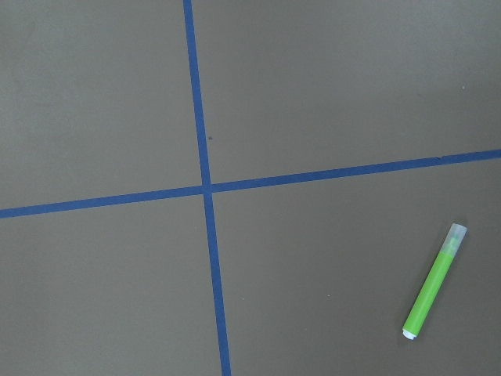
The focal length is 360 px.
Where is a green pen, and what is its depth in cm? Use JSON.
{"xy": [434, 281], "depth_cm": 39.0}
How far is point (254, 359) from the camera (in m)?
0.402
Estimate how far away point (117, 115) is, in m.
0.436
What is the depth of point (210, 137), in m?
0.430
